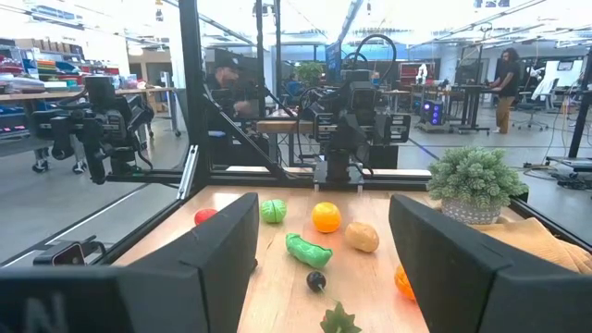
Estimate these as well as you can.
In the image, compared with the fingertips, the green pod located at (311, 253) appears lower.
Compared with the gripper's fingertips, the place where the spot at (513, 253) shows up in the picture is lower.
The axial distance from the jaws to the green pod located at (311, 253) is 263 millimeters.
